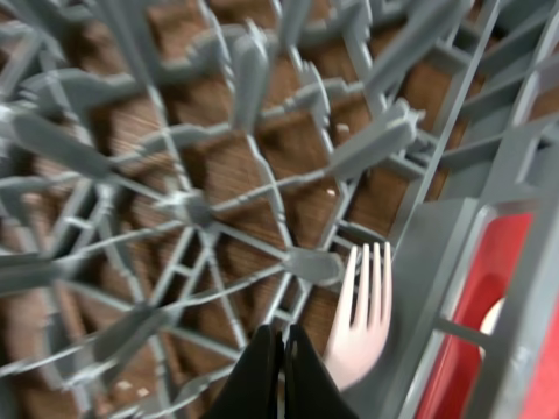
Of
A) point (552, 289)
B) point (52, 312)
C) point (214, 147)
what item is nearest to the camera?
point (552, 289)

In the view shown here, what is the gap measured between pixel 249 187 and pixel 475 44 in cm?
14.7

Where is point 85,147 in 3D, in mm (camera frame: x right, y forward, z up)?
(-75, 147, 24)

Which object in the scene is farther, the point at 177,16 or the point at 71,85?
the point at 177,16

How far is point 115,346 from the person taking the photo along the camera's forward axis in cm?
11.6

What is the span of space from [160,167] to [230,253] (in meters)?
0.06

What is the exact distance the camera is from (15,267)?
145 mm

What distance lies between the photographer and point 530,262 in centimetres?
11.5

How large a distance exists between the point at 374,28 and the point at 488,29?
61mm

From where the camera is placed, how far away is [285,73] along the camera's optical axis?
0.20m

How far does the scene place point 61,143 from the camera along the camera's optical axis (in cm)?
12.8

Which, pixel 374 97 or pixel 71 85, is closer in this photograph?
pixel 71 85

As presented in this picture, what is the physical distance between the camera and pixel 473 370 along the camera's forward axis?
206 millimetres

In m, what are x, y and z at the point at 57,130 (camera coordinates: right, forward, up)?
(-0.072, 0.123, 0.026)

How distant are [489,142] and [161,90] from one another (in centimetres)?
15.9

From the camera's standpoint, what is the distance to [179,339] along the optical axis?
0.18 meters

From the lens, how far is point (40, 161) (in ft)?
0.59

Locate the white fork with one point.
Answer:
(360, 313)
